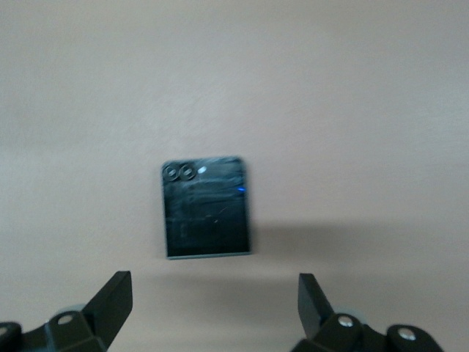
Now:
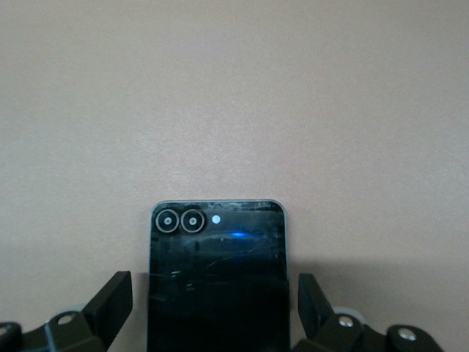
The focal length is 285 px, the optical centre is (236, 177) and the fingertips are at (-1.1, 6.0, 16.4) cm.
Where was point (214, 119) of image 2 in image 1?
[198, 98]
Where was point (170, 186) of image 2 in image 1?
[171, 150]
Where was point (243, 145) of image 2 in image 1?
[219, 119]
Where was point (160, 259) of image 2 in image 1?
[169, 197]
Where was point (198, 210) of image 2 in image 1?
[190, 165]
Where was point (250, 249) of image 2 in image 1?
[225, 188]
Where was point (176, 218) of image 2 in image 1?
[177, 170]
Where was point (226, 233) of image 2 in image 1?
[209, 177]
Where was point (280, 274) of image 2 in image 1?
[243, 212]
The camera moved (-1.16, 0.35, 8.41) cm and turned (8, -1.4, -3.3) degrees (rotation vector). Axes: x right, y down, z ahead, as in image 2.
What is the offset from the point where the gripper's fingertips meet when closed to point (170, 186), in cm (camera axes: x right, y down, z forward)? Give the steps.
Match in image 1: (171, 150)
Lens distortion: small
Without the rotation = (171, 150) rotated by (-8, 1.4, 3.3) degrees = (179, 186)
Disparity in x = 179 − 170 = 9 px, too small to triangulate
Estimated depth ≈ 16.6 cm
Right of the camera = (x − centre x) × depth / focal length = (170 − 236) × 16.6 / 285 = -3.8 cm
Down from the camera = (y − centre y) × depth / focal length = (186 − 177) × 16.6 / 285 = 0.5 cm
Offset = (right, down, depth) − fingertips = (-3.8, 0.5, 16.6) − (-1.1, 6.0, 16.4) = (-2.7, -5.5, 0.2) cm
Would the fingertips close on that exact spot? no
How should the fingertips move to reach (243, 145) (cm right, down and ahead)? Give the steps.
Match in image 1: (219, 119)
Lens distortion: small
Without the rotation = (219, 119) rotated by (-8, 1.4, 3.3) degrees = (228, 159)
Disparity in x = 228 − 243 = -15 px
Pixels from centre = 228 − 236 = -8 px
Depth = (focal length × move right − pixels from centre × move ahead) / disparity = (285 × (-1.16) − (-8) × 8.41) / (-15) = (-330.6 − (-67.28)) / (-15) = -263.32 / (-15) = 17.6 cm
Right of the camera = (x − centre x) × depth / focal length = (243 − 236) × 17.6 / 285 = 0.4 cm
Down from the camera = (y − centre y) × depth / focal length = (145 − 177) × 17.6 / 285 = -2.0 cm
Offset = (right, down, depth) − fingertips = (0.4, -2.0, 17.6) − (-1.1, 6.0, 16.4) = (1.5, -8.0, 1.2) cm
Would the fingertips close on that exact spot? no
